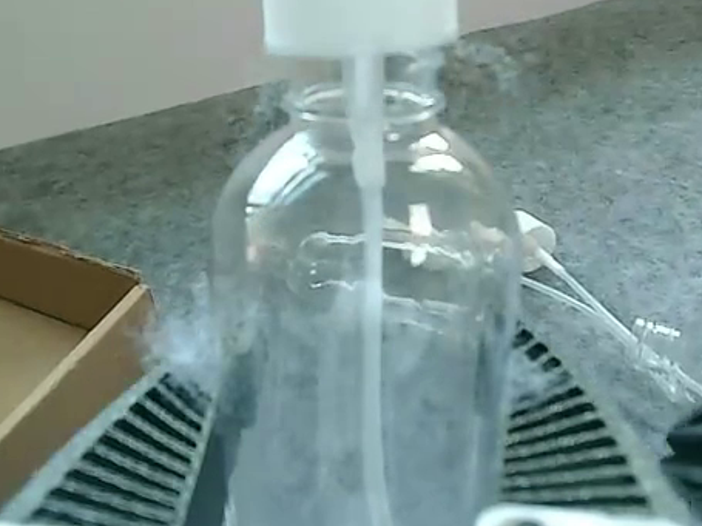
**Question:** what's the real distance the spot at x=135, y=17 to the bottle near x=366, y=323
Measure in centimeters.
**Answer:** Around 37.2 cm, point to point.

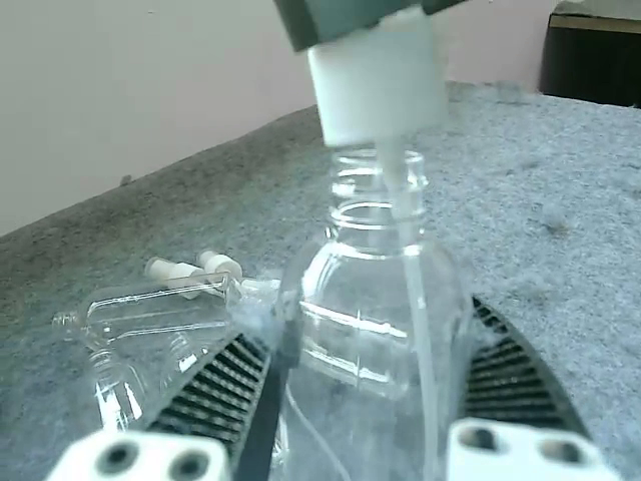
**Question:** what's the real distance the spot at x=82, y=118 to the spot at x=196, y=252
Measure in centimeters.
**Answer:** Around 18.5 cm, point to point.

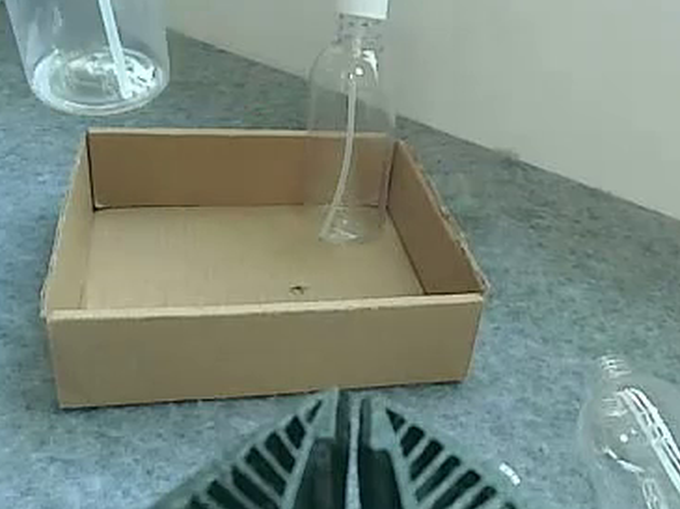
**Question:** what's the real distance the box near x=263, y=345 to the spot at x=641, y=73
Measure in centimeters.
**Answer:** Around 26.8 cm, point to point.

